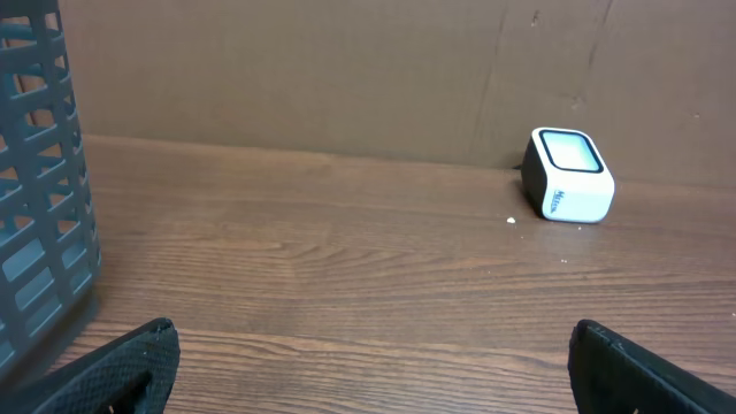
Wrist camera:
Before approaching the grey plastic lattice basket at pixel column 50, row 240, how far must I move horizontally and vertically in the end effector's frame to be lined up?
192 mm left, 43 mm down
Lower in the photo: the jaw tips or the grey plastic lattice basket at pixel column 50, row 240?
the jaw tips
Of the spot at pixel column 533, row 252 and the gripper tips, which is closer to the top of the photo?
the spot at pixel column 533, row 252
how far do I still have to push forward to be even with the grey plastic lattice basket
120 mm
